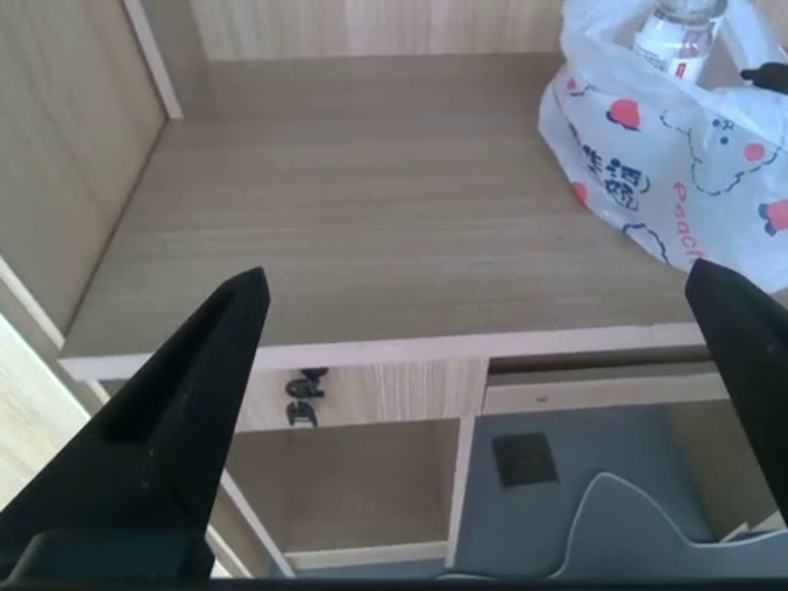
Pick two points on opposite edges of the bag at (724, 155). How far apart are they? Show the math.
Real span ~ 13.7 cm
Edges: (667, 261), (761, 88)
Apparent span = sqrt((761 - 667)**2 + (261 - 88)**2) = 197 px
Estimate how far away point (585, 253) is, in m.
0.43
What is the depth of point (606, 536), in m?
0.90
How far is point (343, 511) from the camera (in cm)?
81.5
